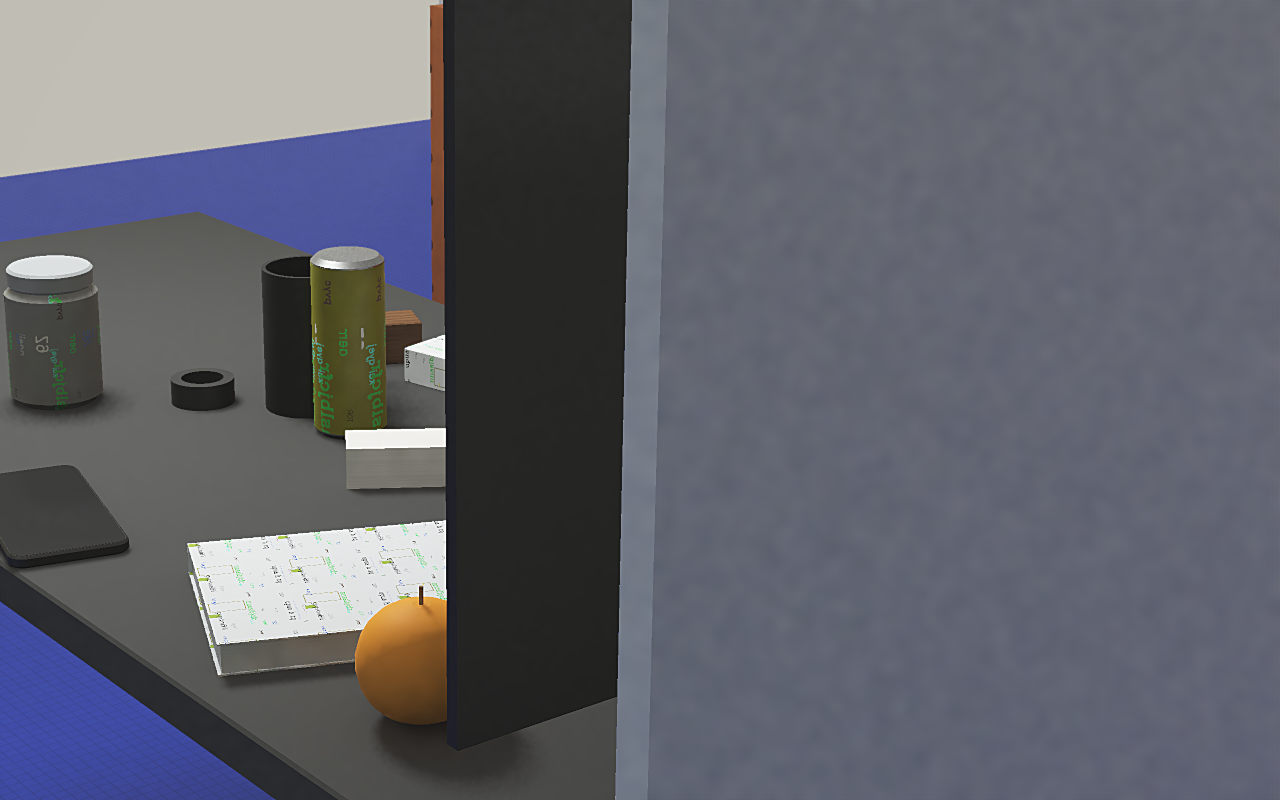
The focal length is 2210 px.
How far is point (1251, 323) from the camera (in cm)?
109.3
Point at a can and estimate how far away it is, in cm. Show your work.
Location: (348, 340)
Edges: (312, 343), (385, 342)
Size in pixels = √((385 - 312)² + (343 - 342)²) = 73 px
Real size ≈ 5.2 cm
Distance from the camera = focal length · real size / size in pixels = 2210 · 5.2 / 73 = 157.4 cm
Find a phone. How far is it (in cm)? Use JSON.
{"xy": [54, 518], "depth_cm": 142.9}
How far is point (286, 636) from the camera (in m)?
1.237
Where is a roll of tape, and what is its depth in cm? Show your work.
Location: (202, 389)
Edges: (171, 389), (234, 389)
Size in pixels = 234 - 171 = 63 px
Real size ≈ 4.7 cm
Distance from the camera = focal length · real size / size in pixels = 2210 · 4.7 / 63 = 164.9 cm
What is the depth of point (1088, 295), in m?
0.998
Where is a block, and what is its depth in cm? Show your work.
Location: (395, 458)
Edges: (395, 429), (396, 487)
Size in pixels = √((396 - 395)² + (487 - 429)²) = 58 px
Real size ≈ 4.2 cm
Distance from the camera = focal length · real size / size in pixels = 2210 · 4.2 / 58 = 160.0 cm
